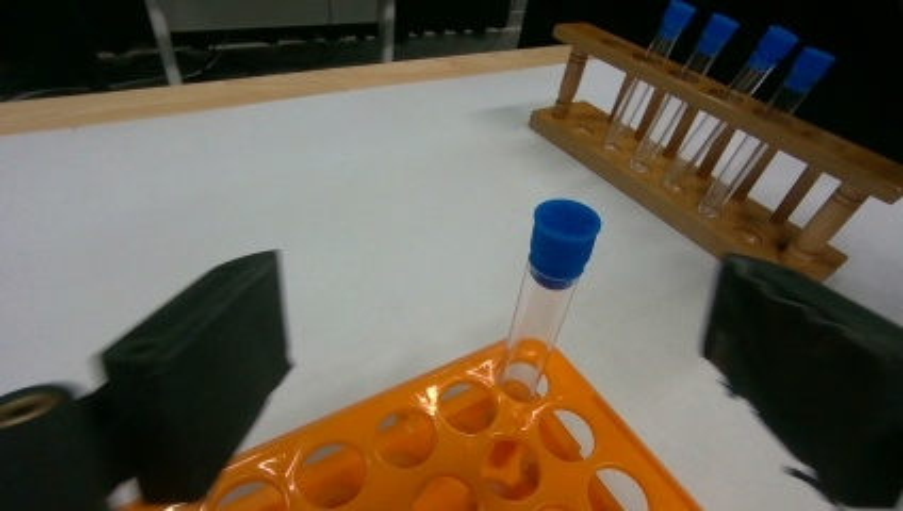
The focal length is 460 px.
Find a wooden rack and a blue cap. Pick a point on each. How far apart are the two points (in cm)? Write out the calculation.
Wooden rack: at (754, 231), depth ~ 30.7 cm
Blue cap: at (565, 220), depth ~ 11.5 cm
Difference across the image ~ 17.5 cm
Depth difference = 30.7 - 11.5 = 19.2 cm
Straight-line distance = sqrt(difference across the image**2 + depth difference**2) = sqrt(17.5**2 + 19.2**2) = 26.0 cm
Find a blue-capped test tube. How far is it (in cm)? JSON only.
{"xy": [814, 62], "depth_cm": 24.8}
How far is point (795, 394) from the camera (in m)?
0.068
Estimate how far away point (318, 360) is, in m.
0.208
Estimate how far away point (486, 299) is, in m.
0.250
